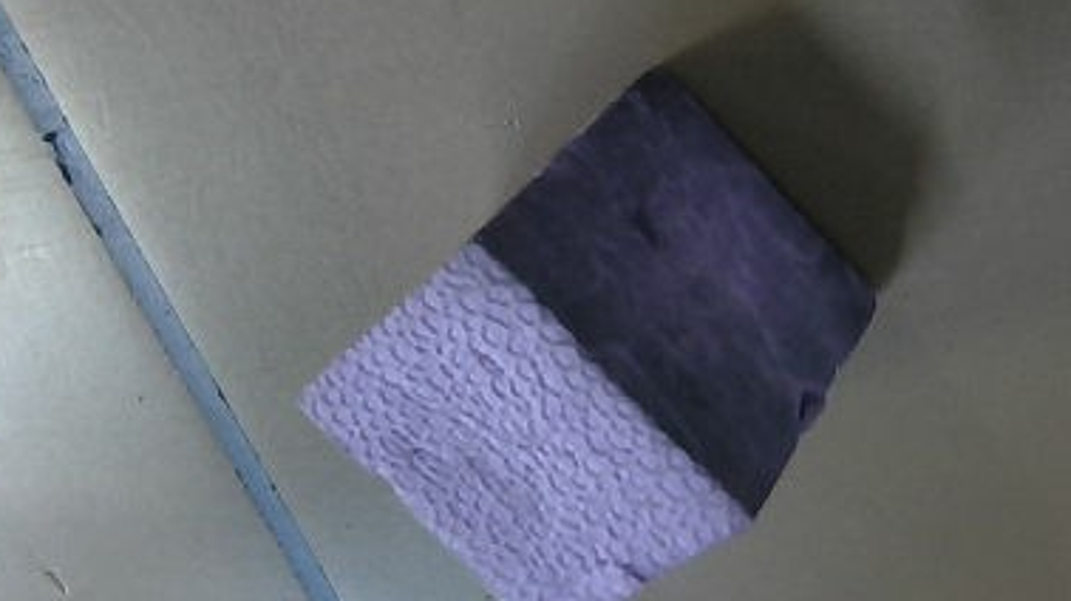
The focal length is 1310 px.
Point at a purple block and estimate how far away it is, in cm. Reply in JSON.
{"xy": [587, 401], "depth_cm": 17.6}
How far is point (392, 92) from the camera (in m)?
0.247
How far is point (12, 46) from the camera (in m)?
0.273
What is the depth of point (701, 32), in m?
0.219
